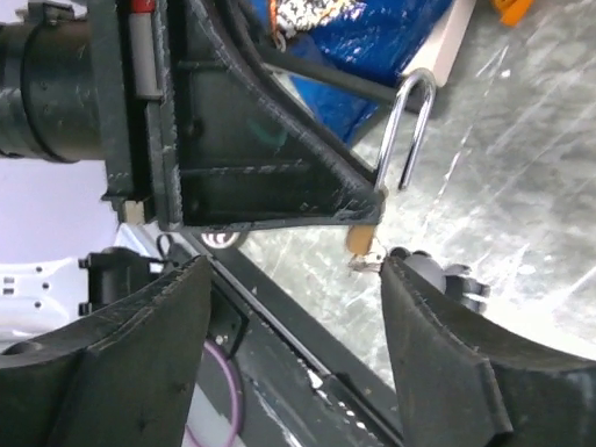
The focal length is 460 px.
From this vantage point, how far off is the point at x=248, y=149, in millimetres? Depth: 177 millimetres.
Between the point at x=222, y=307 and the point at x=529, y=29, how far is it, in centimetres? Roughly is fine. About 41 centimetres apart.
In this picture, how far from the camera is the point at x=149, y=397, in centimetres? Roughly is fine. Estimated at 10 centimetres.
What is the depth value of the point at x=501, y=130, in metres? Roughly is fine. About 0.32 metres.
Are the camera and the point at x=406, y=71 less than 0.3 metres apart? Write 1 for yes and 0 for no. 0
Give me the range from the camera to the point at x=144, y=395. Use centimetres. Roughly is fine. Approximately 9 centimetres.
